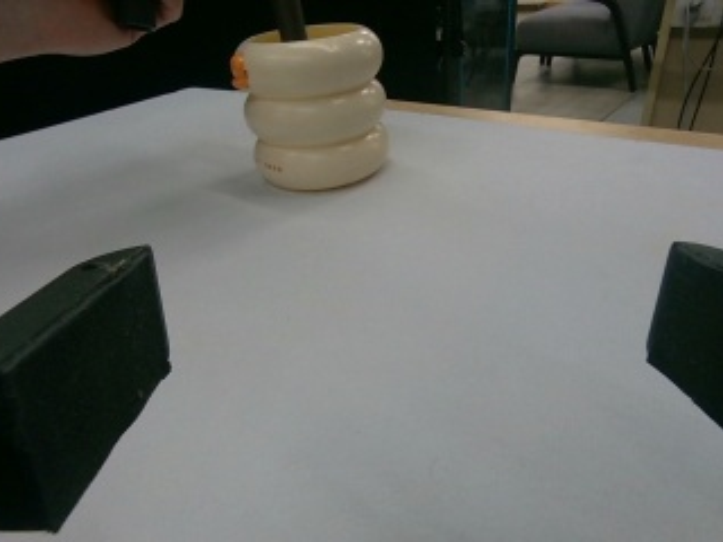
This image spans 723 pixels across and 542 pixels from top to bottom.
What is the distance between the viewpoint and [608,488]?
0.14 m

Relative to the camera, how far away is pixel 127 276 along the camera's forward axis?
0.08 m

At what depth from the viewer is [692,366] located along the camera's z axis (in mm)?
83

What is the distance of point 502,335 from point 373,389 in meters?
0.06

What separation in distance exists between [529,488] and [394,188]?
0.781 feet

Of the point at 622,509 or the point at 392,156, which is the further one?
the point at 392,156

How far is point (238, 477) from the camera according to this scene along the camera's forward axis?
162mm

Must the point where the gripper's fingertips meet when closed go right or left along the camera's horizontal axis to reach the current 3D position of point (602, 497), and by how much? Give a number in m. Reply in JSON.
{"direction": "right", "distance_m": 0.060}

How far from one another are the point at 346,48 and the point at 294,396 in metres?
0.22

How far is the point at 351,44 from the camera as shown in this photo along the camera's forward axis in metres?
0.31

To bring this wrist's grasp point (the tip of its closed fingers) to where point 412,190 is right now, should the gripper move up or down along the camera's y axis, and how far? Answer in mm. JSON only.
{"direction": "up", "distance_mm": 62}

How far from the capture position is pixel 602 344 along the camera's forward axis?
0.20 metres

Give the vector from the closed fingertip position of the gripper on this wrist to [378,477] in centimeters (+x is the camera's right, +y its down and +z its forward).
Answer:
(-0.6, 6.0, 4.5)

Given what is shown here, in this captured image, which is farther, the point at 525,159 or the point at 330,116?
the point at 525,159

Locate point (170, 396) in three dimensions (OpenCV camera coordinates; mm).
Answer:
(-76, 50, 198)

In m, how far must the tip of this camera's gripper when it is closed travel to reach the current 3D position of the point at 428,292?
0.13

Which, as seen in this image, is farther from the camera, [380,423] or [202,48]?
[202,48]

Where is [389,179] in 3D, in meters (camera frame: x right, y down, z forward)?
(0.021, -0.068, 0.363)

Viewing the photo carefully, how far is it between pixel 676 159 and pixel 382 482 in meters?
0.32

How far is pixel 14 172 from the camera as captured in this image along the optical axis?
0.46 metres

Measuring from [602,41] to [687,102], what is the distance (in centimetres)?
195.5

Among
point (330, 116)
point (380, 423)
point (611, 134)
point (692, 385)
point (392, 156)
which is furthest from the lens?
point (611, 134)

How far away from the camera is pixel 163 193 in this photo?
384mm

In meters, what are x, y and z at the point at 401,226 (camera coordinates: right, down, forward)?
(0.024, -0.027, 0.299)

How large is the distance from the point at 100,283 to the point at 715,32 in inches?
61.72

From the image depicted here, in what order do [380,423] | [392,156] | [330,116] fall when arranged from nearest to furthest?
[380,423]
[330,116]
[392,156]

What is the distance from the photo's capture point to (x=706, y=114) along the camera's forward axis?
128.4cm
